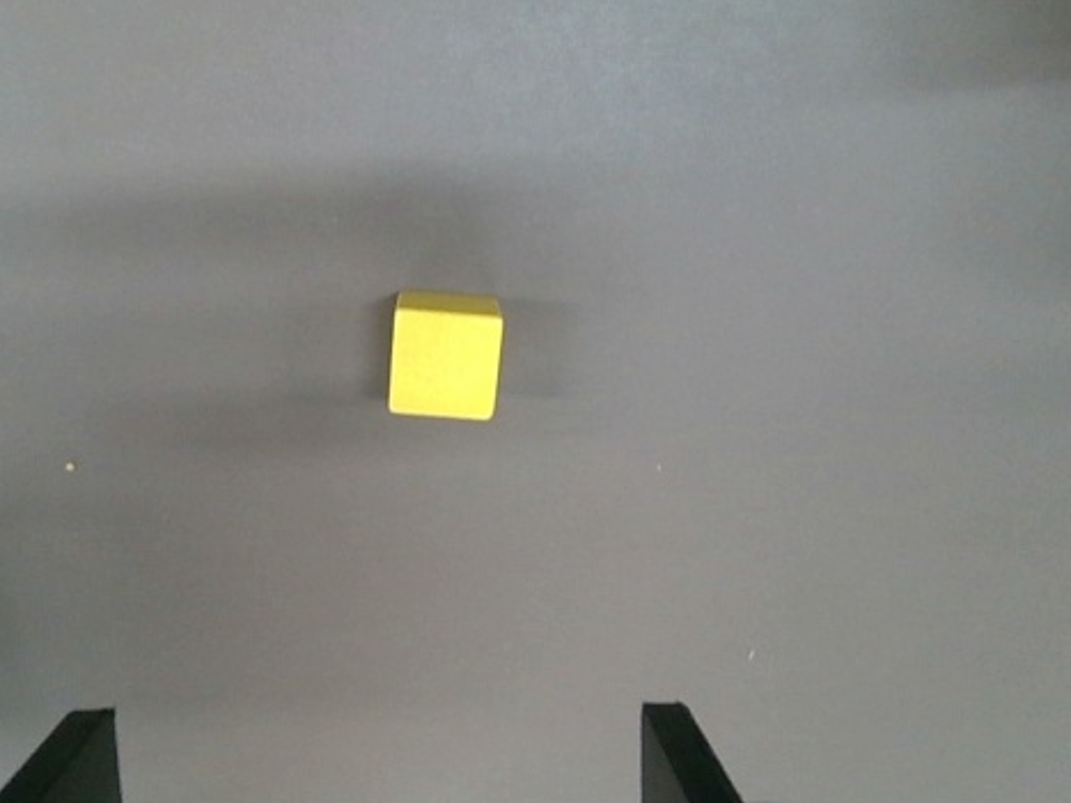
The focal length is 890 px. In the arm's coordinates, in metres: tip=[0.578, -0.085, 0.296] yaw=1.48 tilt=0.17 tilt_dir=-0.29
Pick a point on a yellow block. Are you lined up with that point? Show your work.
Yellow block: at (448, 356)
Where the gripper would land: (428, 370)
Error right in the picture ≈ 0.010 m
Error up in the picture ≈ 0.006 m
Picture right, in the arm's axes = (cos(yaw), sin(yaw)) = (cos(1.48), sin(1.48)) = (0.091, 0.996)
Picture up, in the arm's axes = (-sin(yaw), cos(yaw)) = (-0.996, 0.091)
Move = error right · picture right + error up · picture up = 0.010 · (0.091, 0.996) + 0.006 · (-0.996, 0.091) = (-0.005, 0.011) m
Goal = tip + move = (0.578, -0.085) + (-0.005, 0.011) = (0.573, -0.074) m
Length of the move = √((-0.005)² + 0.011²) = 0.012 m
Lined up (within 0.02 m)? 0.012 < 0.02, so yes
